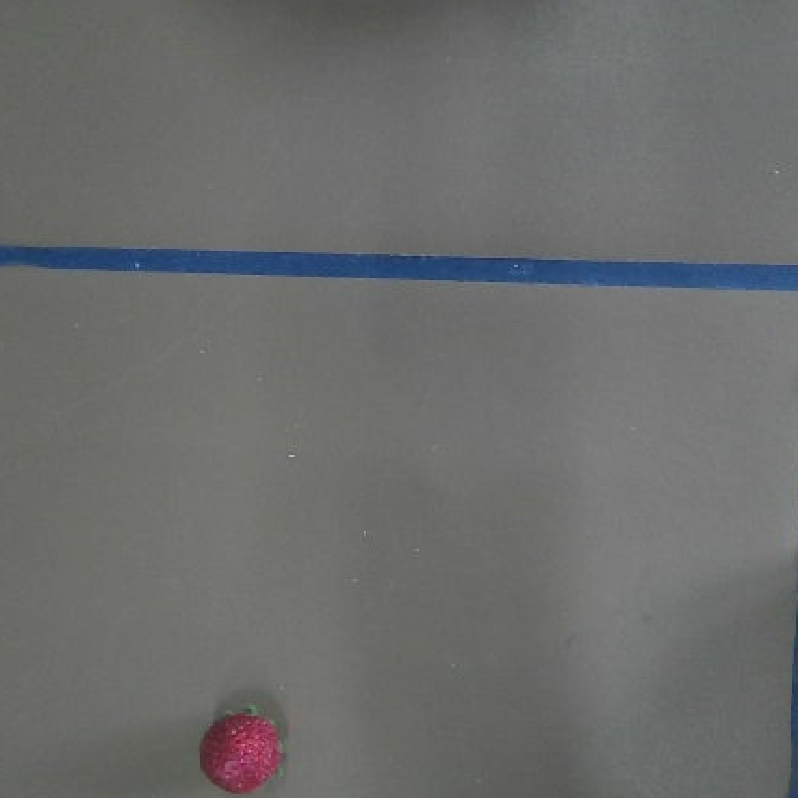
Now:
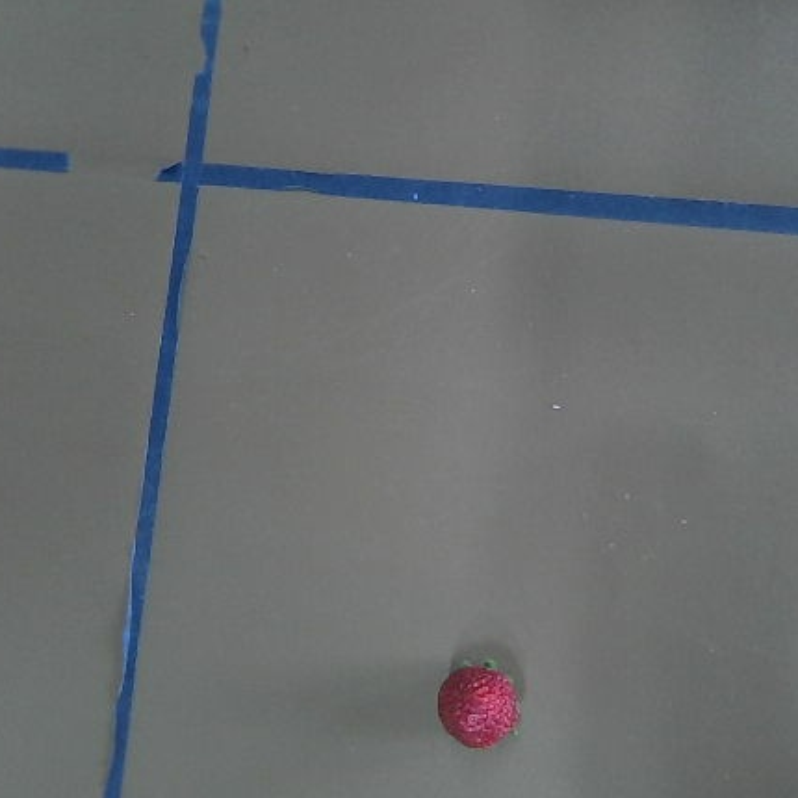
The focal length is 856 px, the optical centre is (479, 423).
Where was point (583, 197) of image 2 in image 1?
[296, 258]
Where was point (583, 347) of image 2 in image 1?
[310, 398]
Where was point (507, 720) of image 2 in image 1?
[268, 762]
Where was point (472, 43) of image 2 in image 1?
[178, 117]
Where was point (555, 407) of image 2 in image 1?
[290, 456]
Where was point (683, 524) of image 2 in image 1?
[416, 552]
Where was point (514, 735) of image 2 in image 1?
[280, 775]
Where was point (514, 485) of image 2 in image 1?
[259, 534]
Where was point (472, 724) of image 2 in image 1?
[229, 771]
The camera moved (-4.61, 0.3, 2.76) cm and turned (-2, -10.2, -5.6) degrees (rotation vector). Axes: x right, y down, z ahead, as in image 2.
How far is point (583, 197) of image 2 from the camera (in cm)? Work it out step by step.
In image 1: (296, 258)
Lens distortion: small
With the camera's turn undone = (296, 258) rotated by (2, 10.2, 5.6) degrees = (468, 221)
Shift in x = 468 - 583 = -115 px
Pixels from centre = 468 - 479 = -11 px
Depth = (focal length * move right - pixels from centre * move ahead) / shift = (856 * (-4.61) - (-11) * 2.76) / (-115) = (-3946.16 - (-30.36)) / (-115) = -3915.8 / (-115) = 34.1 cm
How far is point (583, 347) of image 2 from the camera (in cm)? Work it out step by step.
In image 1: (310, 398)
Lens distortion: small
With the camera's turn undone = (310, 398) rotated by (2, 10.2, 5.6) degrees = (469, 360)
Shift in x = 469 - 583 = -114 px
Pixels from centre = 469 - 479 = -10 px
Depth = (focal length * move right - pixels from centre * move ahead) / shift = (856 * (-4.61) - (-10) * 2.76) / (-114) = (-3946.16 - (-27.6)) / (-114) = -3918.56 / (-114) = 34.4 cm
